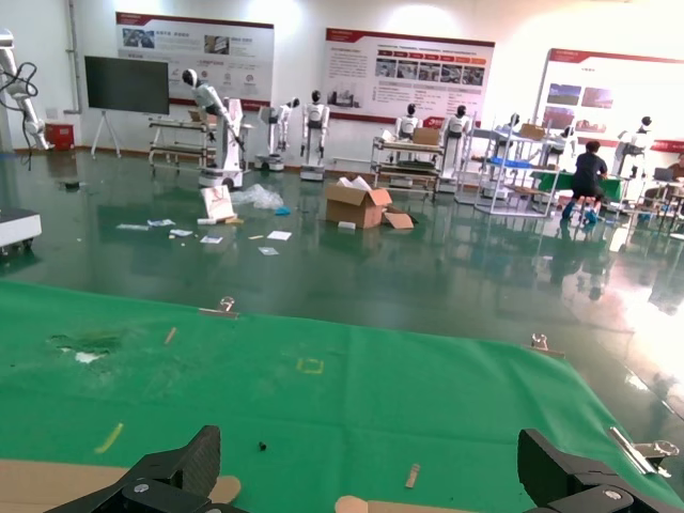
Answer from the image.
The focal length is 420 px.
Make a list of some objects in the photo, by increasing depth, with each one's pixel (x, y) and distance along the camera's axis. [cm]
brown cardboard piece: [26, 486], 39.1 cm
white humanoid robot: [17, 227], 268.3 cm
cardboard box: [363, 208], 417.6 cm
brown cardboard piece: [398, 219], 459.0 cm
white humanoid robot: [632, 150], 502.6 cm
clear plastic bag: [261, 198], 532.8 cm
cardboard box: [531, 131], 536.9 cm
wall poster board: [604, 95], 554.3 cm
white humanoid robot: [228, 171], 557.9 cm
cardboard box: [422, 136], 597.6 cm
white humanoid robot: [453, 128], 606.2 cm
wall poster board: [370, 76], 633.0 cm
white humanoid robot: [315, 119], 636.1 cm
wall poster board: [236, 58], 665.8 cm
white humanoid robot: [270, 117], 675.0 cm
black television screen: [113, 83], 689.6 cm
red box: [61, 136], 699.0 cm

